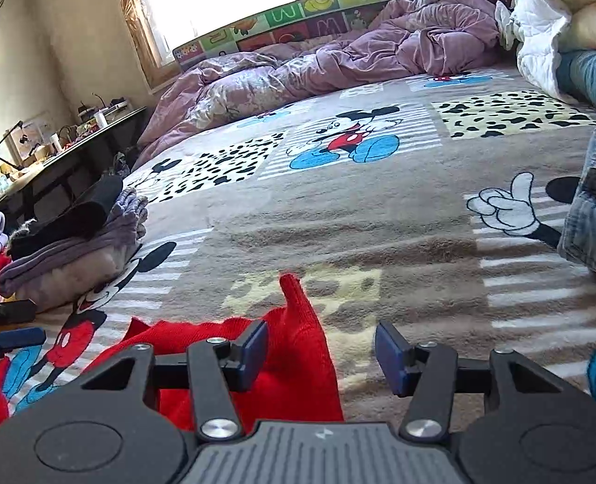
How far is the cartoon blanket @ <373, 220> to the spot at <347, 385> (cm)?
Approximately 19.1 centimeters.
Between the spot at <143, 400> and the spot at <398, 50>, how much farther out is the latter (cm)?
Approximately 101.8 centimeters.
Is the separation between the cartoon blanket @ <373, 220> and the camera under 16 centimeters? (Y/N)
N.
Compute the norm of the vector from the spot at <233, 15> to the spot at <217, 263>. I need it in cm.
Approximately 160.2 centimeters.
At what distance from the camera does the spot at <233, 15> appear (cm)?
Approximately 145.7 centimeters.
